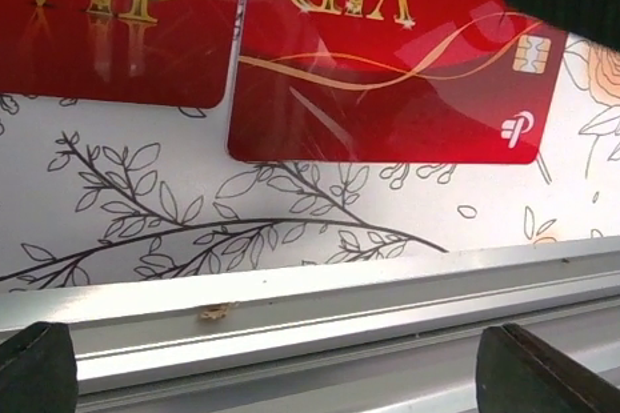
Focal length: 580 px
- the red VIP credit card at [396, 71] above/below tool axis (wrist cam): Up 3.5 centimeters.
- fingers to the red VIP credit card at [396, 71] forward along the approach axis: 4.3 centimeters.
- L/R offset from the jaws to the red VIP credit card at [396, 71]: Right 2.4 centimeters.
